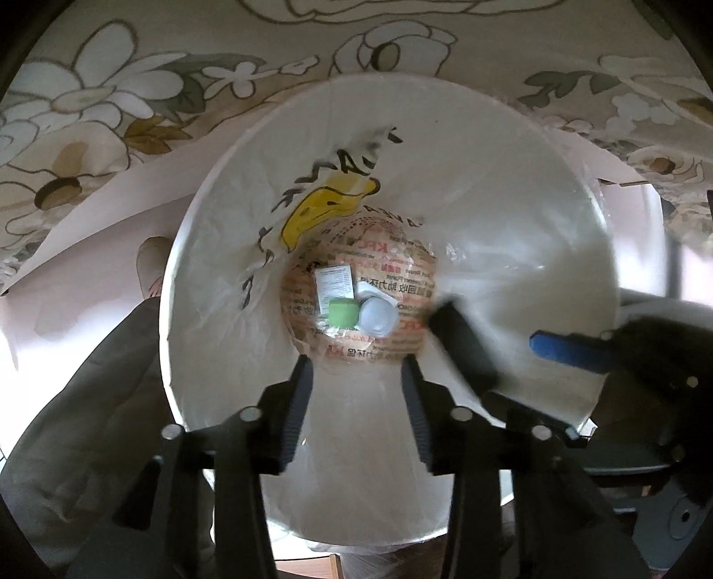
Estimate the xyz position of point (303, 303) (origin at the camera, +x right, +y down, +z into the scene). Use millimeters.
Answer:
(-72, 10, 345)

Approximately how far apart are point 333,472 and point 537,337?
159 mm

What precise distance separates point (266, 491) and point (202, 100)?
17.6cm

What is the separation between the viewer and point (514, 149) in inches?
4.19

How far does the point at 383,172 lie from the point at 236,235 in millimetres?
109

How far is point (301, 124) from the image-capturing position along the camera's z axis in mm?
90

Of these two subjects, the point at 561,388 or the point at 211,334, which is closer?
the point at 211,334

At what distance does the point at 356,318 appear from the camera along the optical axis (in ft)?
1.03

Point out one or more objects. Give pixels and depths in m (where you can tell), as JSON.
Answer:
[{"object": "green block", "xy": [342, 313]}, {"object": "smooth white bin", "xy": [214, 250], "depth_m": 0.100}, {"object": "flowered cloth", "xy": [134, 89]}]

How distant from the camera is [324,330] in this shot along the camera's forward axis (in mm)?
353

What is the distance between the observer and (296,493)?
12.7cm

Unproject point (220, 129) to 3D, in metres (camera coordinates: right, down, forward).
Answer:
(-0.056, -0.067, 0.084)

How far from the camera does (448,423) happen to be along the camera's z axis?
7.2 cm

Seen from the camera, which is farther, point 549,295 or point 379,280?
point 379,280

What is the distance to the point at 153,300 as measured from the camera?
0.754 feet

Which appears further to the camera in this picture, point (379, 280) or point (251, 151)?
point (379, 280)

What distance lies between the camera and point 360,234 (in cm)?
34.4
